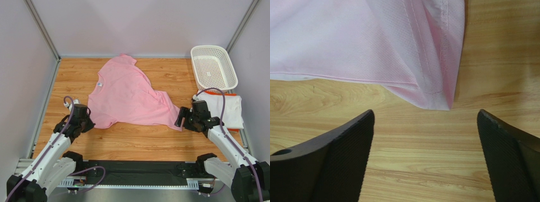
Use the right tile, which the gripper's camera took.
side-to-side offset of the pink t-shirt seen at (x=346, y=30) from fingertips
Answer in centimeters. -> 8.1 centimetres left
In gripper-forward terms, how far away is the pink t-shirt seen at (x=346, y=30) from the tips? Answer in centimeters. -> 9.1 centimetres
